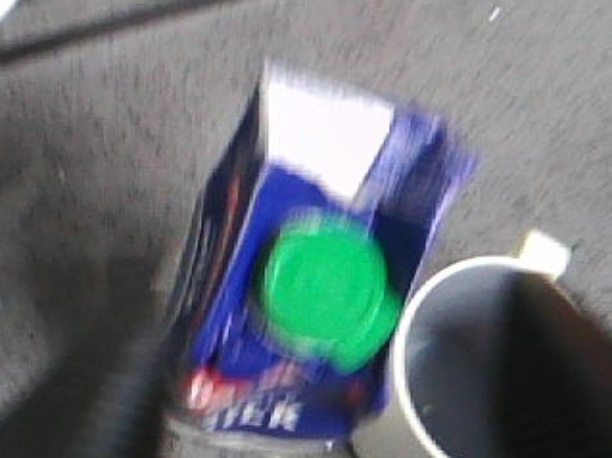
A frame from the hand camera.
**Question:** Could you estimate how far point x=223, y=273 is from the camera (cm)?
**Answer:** 21.4 cm.

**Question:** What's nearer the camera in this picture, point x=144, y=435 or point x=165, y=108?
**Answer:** Point x=144, y=435.

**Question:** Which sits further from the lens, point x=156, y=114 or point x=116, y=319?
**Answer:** Point x=156, y=114.

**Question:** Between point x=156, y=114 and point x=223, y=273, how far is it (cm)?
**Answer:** 27.3 cm.

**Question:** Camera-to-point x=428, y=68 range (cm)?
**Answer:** 51.0 cm.

